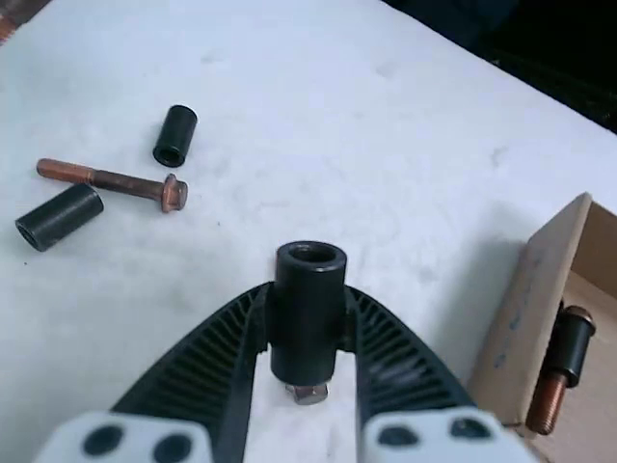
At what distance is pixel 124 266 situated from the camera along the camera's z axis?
0.21 meters

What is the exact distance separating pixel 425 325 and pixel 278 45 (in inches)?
10.04

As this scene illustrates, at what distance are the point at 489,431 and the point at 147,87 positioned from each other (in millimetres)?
289

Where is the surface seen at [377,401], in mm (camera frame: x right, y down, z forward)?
(12, 33, 85)

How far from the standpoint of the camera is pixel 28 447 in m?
0.16

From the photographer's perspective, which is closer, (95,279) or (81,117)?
(95,279)

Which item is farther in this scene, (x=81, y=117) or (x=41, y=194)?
(x=81, y=117)

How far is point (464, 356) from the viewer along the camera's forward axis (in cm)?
23.7

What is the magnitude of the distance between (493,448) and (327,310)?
56 mm

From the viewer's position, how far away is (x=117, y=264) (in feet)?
0.70

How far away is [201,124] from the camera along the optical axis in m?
0.28

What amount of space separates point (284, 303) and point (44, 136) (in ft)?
0.68

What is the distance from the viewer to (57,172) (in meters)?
0.22

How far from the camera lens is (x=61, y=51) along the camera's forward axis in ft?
0.94

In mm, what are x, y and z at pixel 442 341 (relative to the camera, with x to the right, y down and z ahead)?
(68, 60, 239)

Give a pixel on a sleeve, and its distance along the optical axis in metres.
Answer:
(310, 280), 0.114 metres

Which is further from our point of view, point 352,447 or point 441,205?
point 441,205

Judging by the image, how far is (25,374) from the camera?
0.18m
